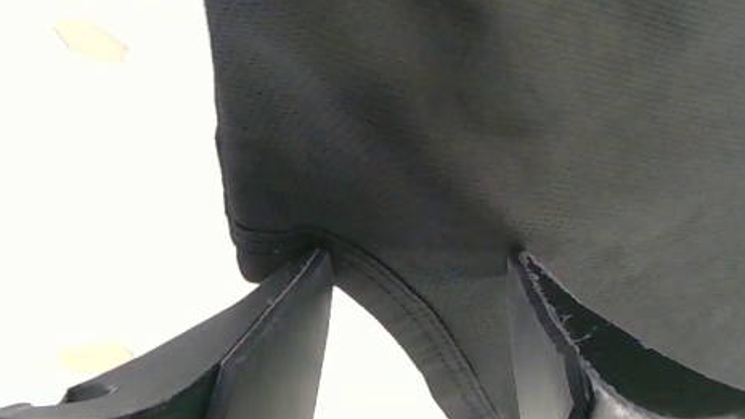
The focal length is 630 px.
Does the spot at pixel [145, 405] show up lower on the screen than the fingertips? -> yes
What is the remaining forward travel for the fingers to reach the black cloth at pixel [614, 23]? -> 24 mm
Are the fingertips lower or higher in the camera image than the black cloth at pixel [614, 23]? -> lower
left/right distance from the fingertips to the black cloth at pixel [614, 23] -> right by 41 mm
